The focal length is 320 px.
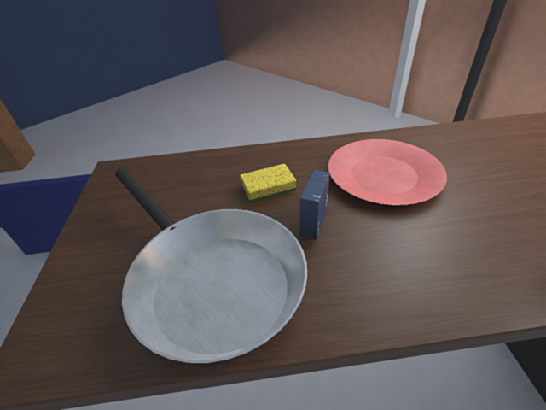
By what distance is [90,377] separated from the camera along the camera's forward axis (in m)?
0.375

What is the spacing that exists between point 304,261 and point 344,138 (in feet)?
1.348

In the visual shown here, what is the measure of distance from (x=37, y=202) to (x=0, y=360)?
1.472m

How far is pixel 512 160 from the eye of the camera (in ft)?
2.126

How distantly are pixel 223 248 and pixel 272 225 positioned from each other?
0.087 meters

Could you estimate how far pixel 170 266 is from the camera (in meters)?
0.488

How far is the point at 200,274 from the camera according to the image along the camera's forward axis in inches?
18.61

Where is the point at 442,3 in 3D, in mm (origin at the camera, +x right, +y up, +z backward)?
(1183, 1403, -2248)

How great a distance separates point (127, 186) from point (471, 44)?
259.5 centimetres

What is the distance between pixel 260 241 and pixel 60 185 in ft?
4.767

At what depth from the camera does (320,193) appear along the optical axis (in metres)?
0.476

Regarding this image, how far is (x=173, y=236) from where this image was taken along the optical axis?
0.495 metres

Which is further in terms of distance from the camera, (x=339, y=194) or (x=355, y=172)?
(x=355, y=172)

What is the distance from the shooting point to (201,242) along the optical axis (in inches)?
20.34

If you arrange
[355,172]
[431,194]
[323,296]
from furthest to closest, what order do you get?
[355,172], [431,194], [323,296]

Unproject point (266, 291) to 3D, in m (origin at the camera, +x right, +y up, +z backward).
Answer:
(-0.009, -0.120, -0.445)

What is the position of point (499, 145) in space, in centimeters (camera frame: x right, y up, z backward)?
(48.5, 12.7, -69.0)

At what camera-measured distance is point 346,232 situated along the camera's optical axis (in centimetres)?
52.4

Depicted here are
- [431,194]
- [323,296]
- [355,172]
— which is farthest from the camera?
[355,172]

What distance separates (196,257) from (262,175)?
20.4 cm

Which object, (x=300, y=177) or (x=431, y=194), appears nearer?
(x=431, y=194)

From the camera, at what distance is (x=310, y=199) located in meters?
0.467
